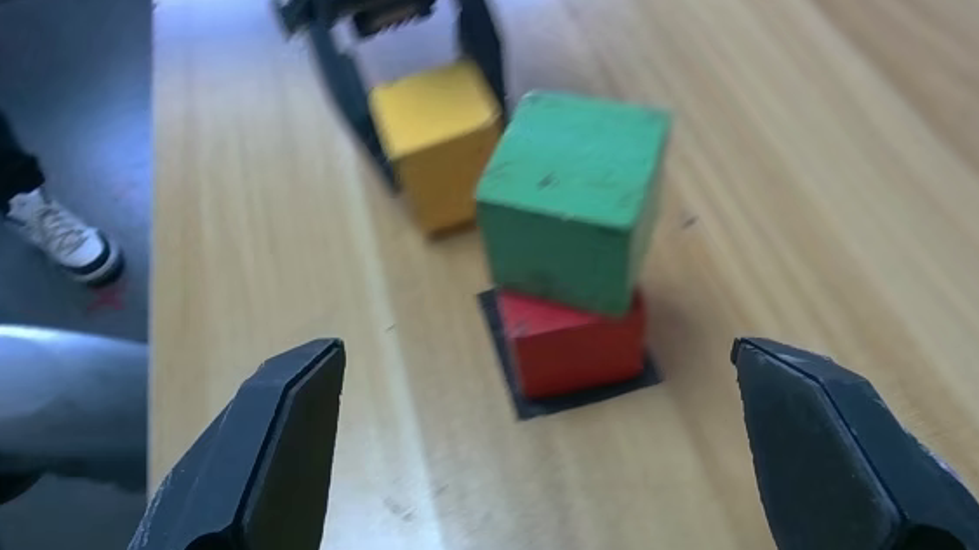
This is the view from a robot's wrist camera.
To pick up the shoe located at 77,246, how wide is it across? 0.096m
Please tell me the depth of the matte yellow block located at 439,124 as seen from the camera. 0.246m
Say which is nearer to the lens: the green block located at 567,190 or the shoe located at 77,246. The green block
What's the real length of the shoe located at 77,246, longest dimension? 0.256m
